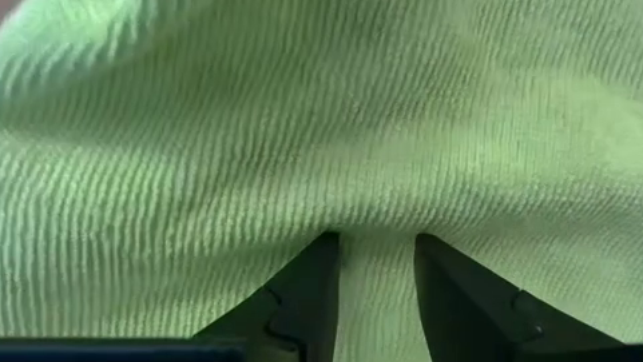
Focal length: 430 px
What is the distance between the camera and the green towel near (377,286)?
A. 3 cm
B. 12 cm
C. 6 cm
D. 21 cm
B

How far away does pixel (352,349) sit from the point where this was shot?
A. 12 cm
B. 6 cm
A

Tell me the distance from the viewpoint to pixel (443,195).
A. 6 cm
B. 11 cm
B

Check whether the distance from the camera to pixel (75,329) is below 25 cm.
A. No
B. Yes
B

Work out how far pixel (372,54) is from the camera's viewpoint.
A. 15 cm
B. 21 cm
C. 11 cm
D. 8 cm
C

